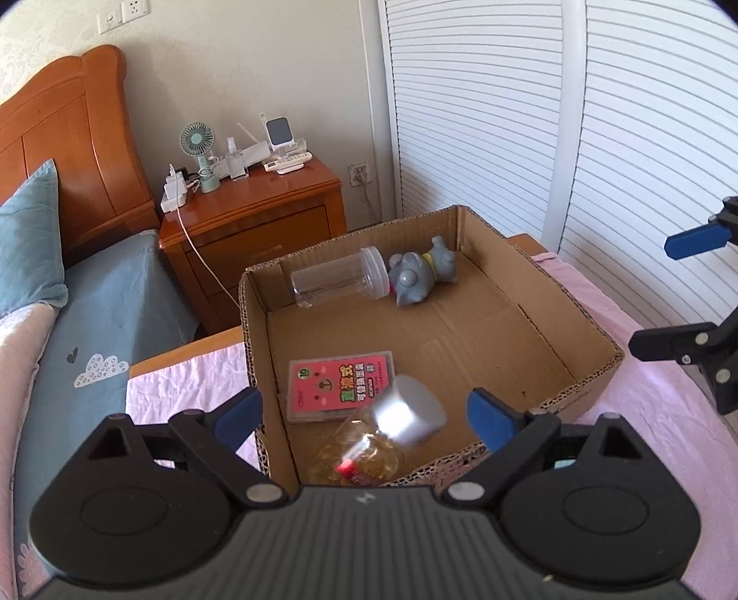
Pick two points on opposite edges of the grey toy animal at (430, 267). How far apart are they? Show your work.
Real span ≈ 7.1 cm
Endpoints: (391, 285), (455, 257)
Apparent span = √((455 − 391)² + (285 − 257)²) = 70 px
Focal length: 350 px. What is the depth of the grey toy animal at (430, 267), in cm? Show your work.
Distance from the camera = focal length × real span ÷ apparent span = 350 × 7.1 ÷ 70 = 35.5 cm
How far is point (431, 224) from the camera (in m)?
0.37
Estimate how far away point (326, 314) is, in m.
0.35
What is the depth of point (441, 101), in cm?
81.1
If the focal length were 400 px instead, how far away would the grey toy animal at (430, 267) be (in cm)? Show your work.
Distance from the camera = focal length × real span ÷ apparent span = 400 × 7.1 ÷ 70 = 40.6 cm
